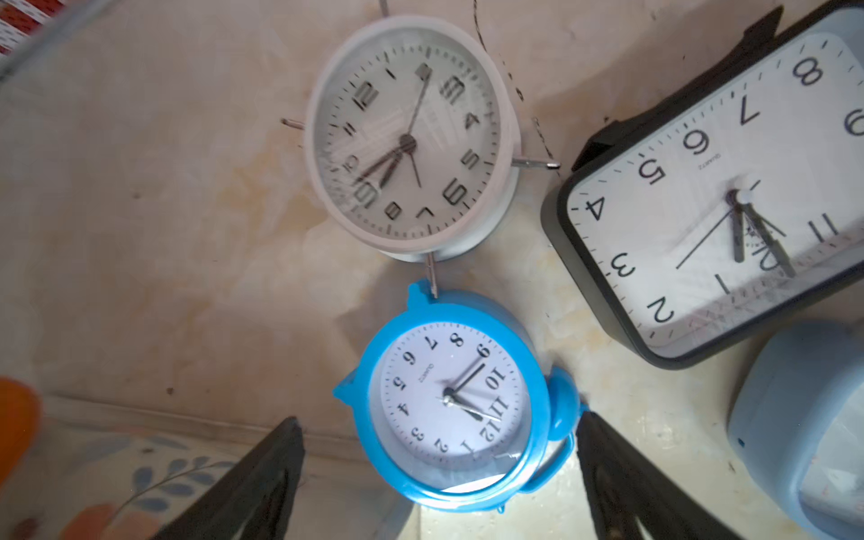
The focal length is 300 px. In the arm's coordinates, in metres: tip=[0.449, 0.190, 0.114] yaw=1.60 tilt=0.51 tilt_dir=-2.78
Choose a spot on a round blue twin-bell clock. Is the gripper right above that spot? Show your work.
Round blue twin-bell clock: at (457, 411)
Going straight down, the gripper lands at: (461, 366)
Error right in the image: about -0.003 m
Error up in the image: about -0.024 m
Image right, in the arm's axes = (cos(yaw), sin(yaw)) = (cos(1.60), sin(1.60)) = (-0.029, 1.000)
Image up, in the arm's axes = (-sin(yaw), cos(yaw)) = (-1.000, -0.029)
Move = error right * image right + error up * image up = -0.003 * (-0.029, 1.000) + (-0.024) * (-1.000, -0.029) = (0.024, -0.002) m
Goal = tip + move = (0.449, 0.190) + (0.024, -0.002) = (0.473, 0.188) m
Distance to move = sqrt(0.024^2 + (-0.002)^2) = 0.024 m
Lined up (within 0.02 m)? 0.024 >= 0.02, so no
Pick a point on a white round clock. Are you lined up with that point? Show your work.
White round clock: at (411, 135)
Going straight down, the gripper lands at: (461, 366)
Error right in the image: about -0.024 m
Error up in the image: about 0.114 m
Image right, in the arm's axes = (cos(yaw), sin(yaw)) = (cos(1.60), sin(1.60)) = (-0.029, 1.000)
Image up, in the arm's axes = (-sin(yaw), cos(yaw)) = (-1.000, -0.029)
Move = error right * image right + error up * image up = -0.024 * (-0.029, 1.000) + 0.114 * (-1.000, -0.029) = (-0.113, -0.027) m
Goal = tip + move = (0.449, 0.190) + (-0.113, -0.027) = (0.336, 0.163) m
Distance to move = sqrt((-0.113)^2 + (-0.027)^2) = 0.116 m
Lined up (within 0.02 m)? 0.116 >= 0.02, so no
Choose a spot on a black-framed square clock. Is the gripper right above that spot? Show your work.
Black-framed square clock: at (721, 195)
Going straight down, the gripper lands at: (461, 366)
Error right in the image: about 0.120 m
Error up in the image: about 0.083 m
Image right, in the arm's axes = (cos(yaw), sin(yaw)) = (cos(1.60), sin(1.60)) = (-0.029, 1.000)
Image up, in the arm's axes = (-sin(yaw), cos(yaw)) = (-1.000, -0.029)
Move = error right * image right + error up * image up = 0.120 * (-0.029, 1.000) + 0.083 * (-1.000, -0.029) = (-0.086, 0.118) m
Goal = tip + move = (0.449, 0.190) + (-0.086, 0.118) = (0.363, 0.308) m
Distance to move = sqrt((-0.086)^2 + 0.118^2) = 0.146 m
Lined up (within 0.02 m)? 0.146 >= 0.02, so no
